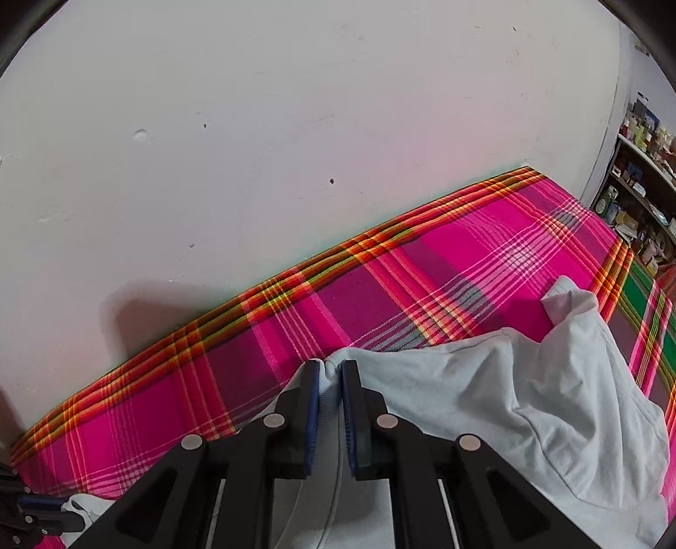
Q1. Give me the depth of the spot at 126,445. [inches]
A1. 5.7 in.

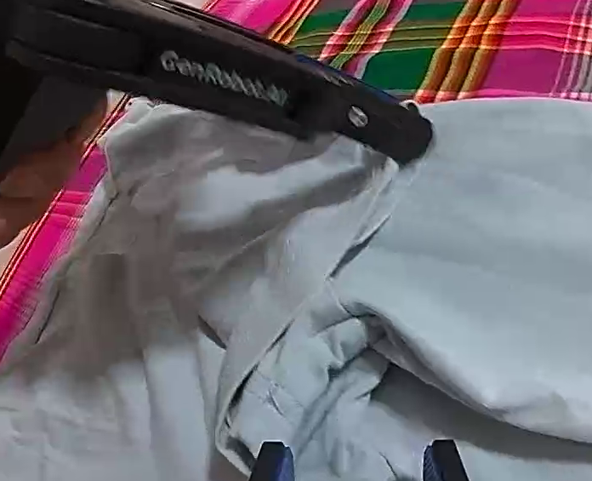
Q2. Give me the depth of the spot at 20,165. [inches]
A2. 5.8 in.

